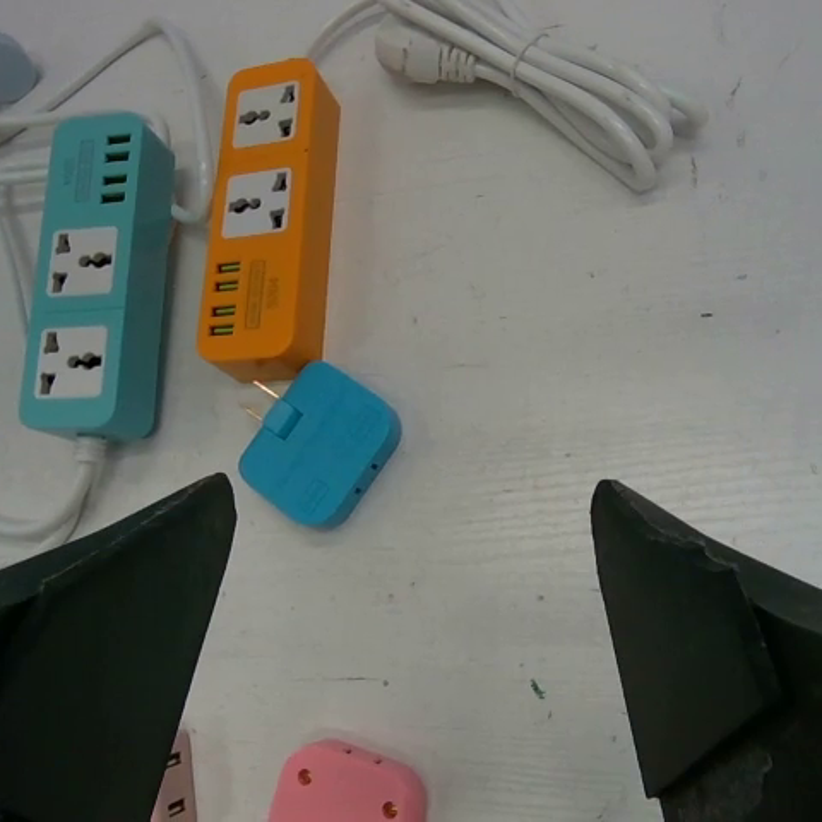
Input: If someone looked at this image through the back of the sheet, on which side of the blue plug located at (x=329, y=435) would they see the teal power strip located at (x=101, y=273), left or right?
Output: right
Input: If you push the blue plug sideways from its left side, as seen from the camera, does it move away from the gripper or toward the gripper?
Output: toward the gripper
Input: In the camera image, which one lacks the other on its right side: the orange power strip located at (x=264, y=291) or the teal power strip located at (x=101, y=273)?
Output: the orange power strip
Input: If a banner gradually covered the image from the bottom up, which of the teal power strip located at (x=101, y=273) or the blue plug would be hidden first?
Output: the blue plug
Input: If objects in the photo were listed from top to bottom, which of the teal power strip located at (x=101, y=273) or the blue plug would come earlier?
Output: the teal power strip
Input: Viewing the camera frame correctly, on which side of the gripper is the orange power strip located at (x=264, y=291), right or left?
Output: left
